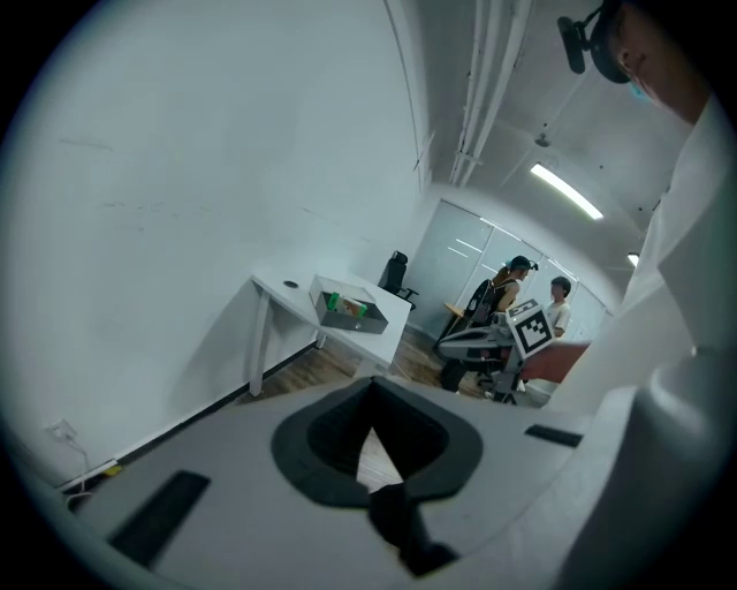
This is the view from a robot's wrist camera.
What is the depth value of the point at column 279, row 144? Reply in plain English.
The distance between the lens and the point at column 279, row 144 is 0.4m.
How much extra distance from the camera does the point at column 282, row 334 have compared with the point at column 303, row 188? Reply in plain English.
Taking the point at column 303, row 188 as the reference, the point at column 282, row 334 is farther away by 0.4m.
What is the distance between the point at column 282, row 334 and the grey box seen at column 357, row 323, measured point to point? Reply in plain English.
The point at column 282, row 334 and the grey box seen at column 357, row 323 are 0.6m apart.
